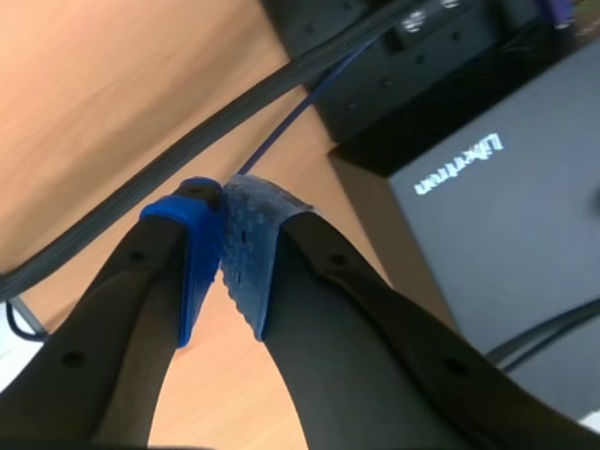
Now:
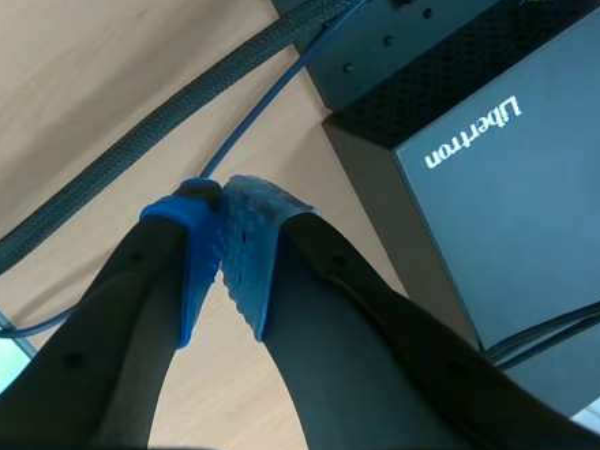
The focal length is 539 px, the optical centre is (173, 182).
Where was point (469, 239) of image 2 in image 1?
[458, 259]
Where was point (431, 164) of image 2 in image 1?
[421, 191]
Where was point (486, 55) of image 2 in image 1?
[471, 97]
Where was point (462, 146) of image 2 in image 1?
[450, 176]
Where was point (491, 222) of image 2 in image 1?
[478, 245]
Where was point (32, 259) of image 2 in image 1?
[65, 270]
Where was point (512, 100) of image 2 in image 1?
[494, 136]
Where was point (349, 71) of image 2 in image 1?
[351, 109]
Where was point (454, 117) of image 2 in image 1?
[443, 150]
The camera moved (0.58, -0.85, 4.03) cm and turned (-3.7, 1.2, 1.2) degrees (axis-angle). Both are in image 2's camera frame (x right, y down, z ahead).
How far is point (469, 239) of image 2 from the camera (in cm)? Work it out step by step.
Match in image 1: (458, 259)
Lens distortion: small
Corrected for the turn = (458, 259) rotated by (3.7, -1.2, -1.2) degrees = (443, 217)
Disparity in x = 443 - 469 = -26 px
Pixels from centre = 443 - 173 = 270 px
Depth = (focal length * move right - pixels from centre * move ahead) / disparity = (539 * 0.58 - 270 * 4.03) / (-26) = (312.62 - 1088.1) / (-26) = -775.48 / (-26) = 29.8 cm
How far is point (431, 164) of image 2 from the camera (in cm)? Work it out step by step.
Match in image 1: (421, 191)
Lens distortion: small
Corrected for the turn = (421, 191) rotated by (3.7, -1.2, -1.2) degrees = (408, 151)
Disparity in x = 408 - 431 = -23 px
Pixels from centre = 408 - 173 = 235 px
Depth = (focal length * move right - pixels from centre * move ahead) / disparity = (539 * 0.58 - 235 * 4.03) / (-23) = (312.62 - 947.05) / (-23) = -634.43 / (-23) = 27.6 cm
